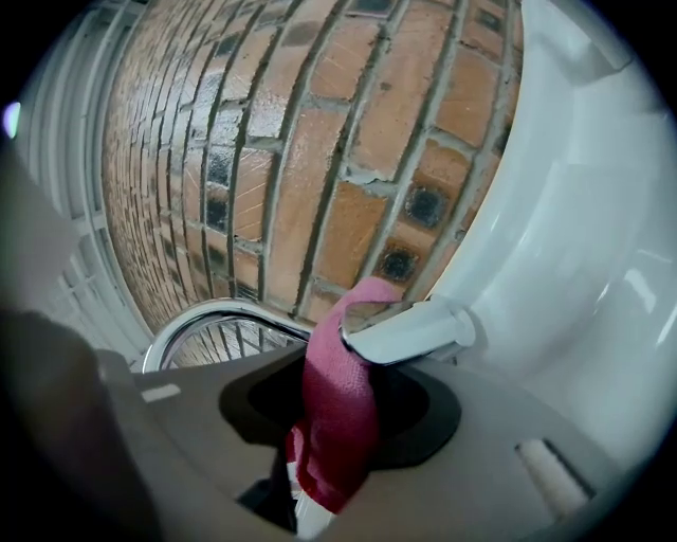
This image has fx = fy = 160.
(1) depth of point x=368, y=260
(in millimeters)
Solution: around 170 millimeters
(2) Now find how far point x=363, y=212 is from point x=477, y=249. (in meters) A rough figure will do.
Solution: around 0.12 meters
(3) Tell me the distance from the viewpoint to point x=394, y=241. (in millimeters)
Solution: around 155 millimeters
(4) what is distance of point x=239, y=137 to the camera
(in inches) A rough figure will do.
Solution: around 5 inches
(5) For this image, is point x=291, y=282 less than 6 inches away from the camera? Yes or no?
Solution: no
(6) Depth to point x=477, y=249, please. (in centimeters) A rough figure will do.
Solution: around 12 centimeters
